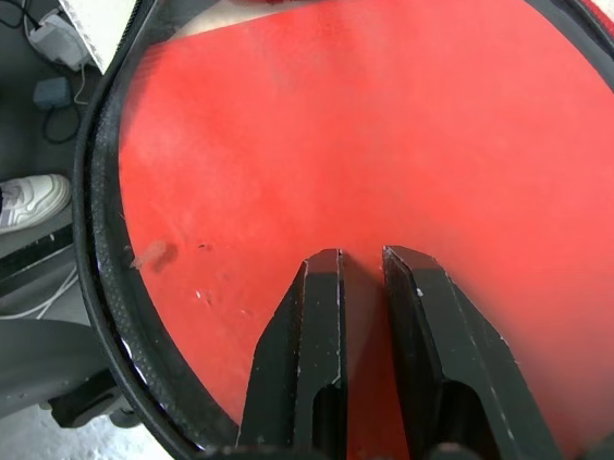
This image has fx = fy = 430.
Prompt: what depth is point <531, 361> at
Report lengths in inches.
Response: It's roughly 3.8 inches from the lens.

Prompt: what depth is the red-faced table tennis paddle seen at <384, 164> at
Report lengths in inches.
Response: It's roughly 4.5 inches from the lens.

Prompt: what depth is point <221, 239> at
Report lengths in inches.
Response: It's roughly 4.2 inches from the lens.

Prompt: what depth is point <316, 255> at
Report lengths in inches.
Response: It's roughly 3.9 inches from the lens.

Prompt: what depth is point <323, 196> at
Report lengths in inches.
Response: It's roughly 4.4 inches from the lens.

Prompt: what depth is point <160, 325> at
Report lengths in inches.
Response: It's roughly 4.0 inches from the lens.

